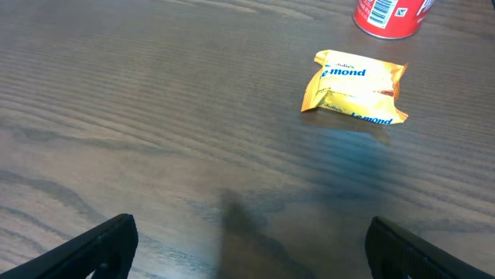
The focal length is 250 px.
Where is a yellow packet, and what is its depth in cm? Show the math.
Pixel: (355, 87)
Opposite edges: (311, 79), (398, 93)
Apparent size = √((398 - 311)² + (93 - 79)²) = 88 px
Actual size ≈ 6.7 cm
Depth = focal length · actual size / apparent size = 250 · 6.7 / 88 = 19.0 cm
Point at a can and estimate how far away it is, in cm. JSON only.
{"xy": [387, 18], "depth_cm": 22.6}
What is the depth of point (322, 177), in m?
0.185
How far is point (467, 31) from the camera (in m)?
0.244
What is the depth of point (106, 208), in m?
0.185
